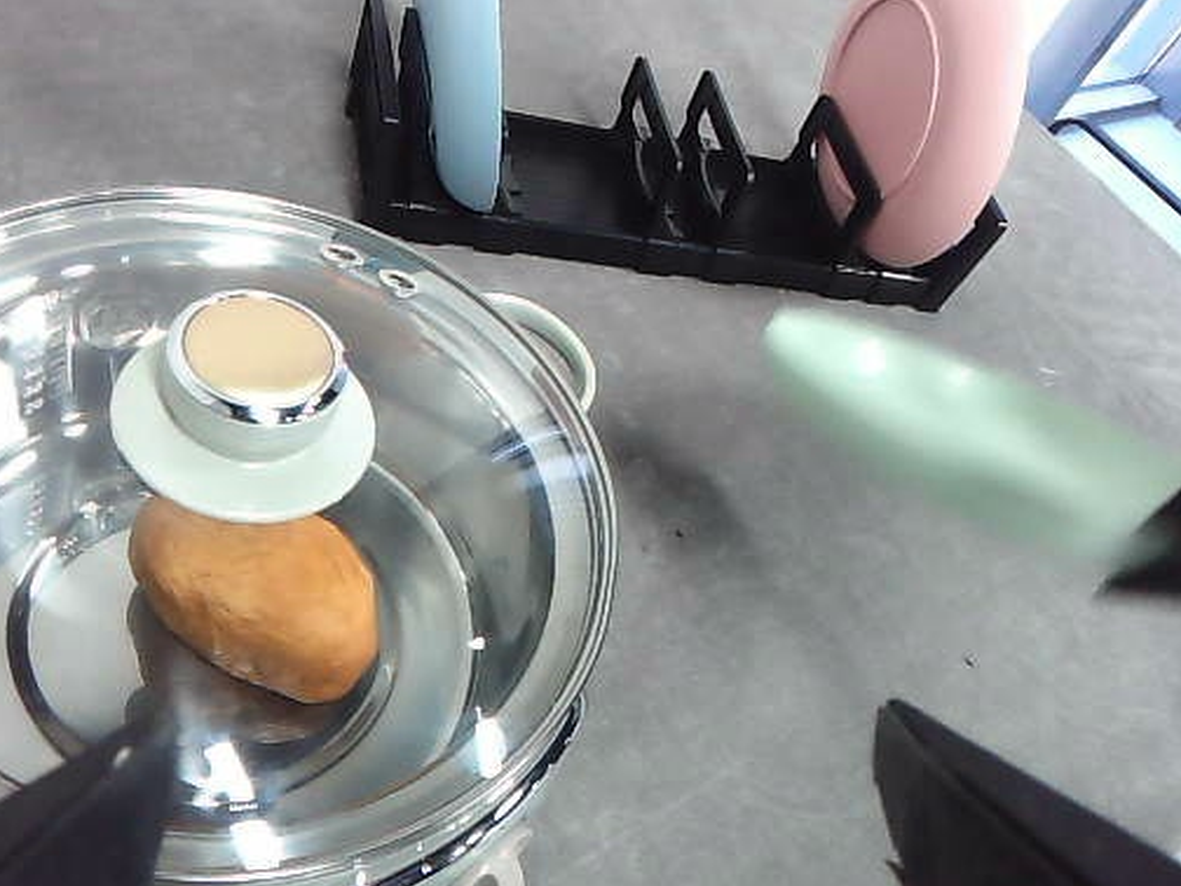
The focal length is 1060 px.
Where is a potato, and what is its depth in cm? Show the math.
Position in the image: (268, 598)
Edge pixels: (145, 589), (375, 617)
Size in the image = sqrt((375 - 145)^2 + (617 - 589)^2) = 232 px
Real size: about 7.6 cm
Depth = focal length * real size / size in the image = 1060 * 7.6 / 232 = 34.7 cm
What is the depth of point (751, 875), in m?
0.456
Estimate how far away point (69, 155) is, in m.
0.584
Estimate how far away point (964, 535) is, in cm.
62.5
